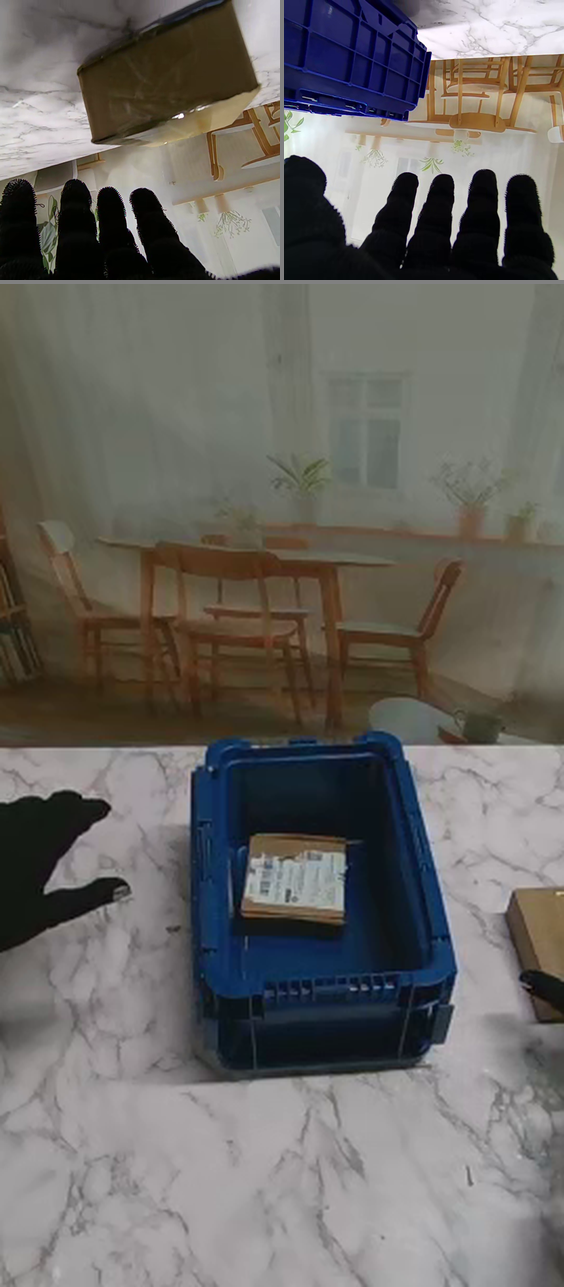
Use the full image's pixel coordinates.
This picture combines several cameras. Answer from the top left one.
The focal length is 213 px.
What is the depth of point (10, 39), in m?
0.087
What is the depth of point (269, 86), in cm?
28.6
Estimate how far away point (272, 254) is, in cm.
54.3
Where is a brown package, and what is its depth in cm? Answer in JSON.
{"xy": [166, 79], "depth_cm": 9.8}
